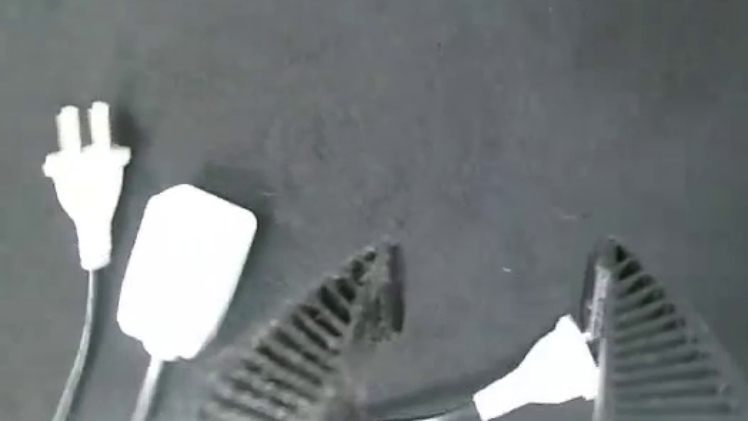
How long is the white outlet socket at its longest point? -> approx. 5.7 centimeters
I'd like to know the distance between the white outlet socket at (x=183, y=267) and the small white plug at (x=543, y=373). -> approx. 11.9 centimeters
